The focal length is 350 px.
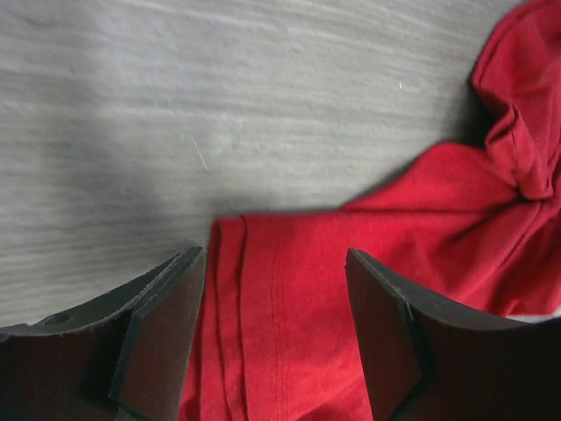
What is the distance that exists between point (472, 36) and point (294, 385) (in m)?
0.233

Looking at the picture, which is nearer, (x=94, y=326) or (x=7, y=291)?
(x=94, y=326)

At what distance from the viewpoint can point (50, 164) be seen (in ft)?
0.376

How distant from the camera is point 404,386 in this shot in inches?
3.18

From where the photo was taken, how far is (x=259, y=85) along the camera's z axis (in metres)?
0.147

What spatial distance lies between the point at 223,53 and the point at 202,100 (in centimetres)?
2.0

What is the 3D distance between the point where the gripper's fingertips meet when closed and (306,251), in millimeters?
34

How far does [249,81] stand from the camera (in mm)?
144

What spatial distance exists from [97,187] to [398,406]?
11.9 centimetres

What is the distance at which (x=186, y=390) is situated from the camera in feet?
0.524

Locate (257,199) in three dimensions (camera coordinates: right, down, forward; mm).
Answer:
(-11, -6, 163)

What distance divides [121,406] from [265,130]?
0.116 metres

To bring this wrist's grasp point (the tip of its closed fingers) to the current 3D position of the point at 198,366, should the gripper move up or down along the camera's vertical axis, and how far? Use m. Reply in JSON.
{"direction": "down", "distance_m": 0.054}

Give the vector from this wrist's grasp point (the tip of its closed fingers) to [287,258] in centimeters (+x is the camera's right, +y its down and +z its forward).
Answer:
(0.7, 0.5, 2.4)

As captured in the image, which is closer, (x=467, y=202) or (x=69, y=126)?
(x=69, y=126)

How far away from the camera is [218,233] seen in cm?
15.5

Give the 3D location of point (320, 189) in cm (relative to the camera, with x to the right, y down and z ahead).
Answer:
(2.1, -1.2, 18.2)

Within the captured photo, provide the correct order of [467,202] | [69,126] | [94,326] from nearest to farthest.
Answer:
[94,326]
[69,126]
[467,202]

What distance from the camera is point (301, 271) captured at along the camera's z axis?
18.1 centimetres

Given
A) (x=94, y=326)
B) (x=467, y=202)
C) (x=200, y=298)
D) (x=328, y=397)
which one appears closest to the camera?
(x=94, y=326)

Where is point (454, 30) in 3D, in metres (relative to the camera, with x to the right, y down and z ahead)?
(0.103, -0.109, 0.203)

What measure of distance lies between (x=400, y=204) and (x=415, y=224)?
0.019m

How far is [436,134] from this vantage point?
0.729 feet

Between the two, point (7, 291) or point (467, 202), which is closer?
point (7, 291)

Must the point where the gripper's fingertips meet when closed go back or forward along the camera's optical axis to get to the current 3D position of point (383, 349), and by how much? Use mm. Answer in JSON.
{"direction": "back", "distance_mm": 53}

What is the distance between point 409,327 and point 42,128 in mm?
124

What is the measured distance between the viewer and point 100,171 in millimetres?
123
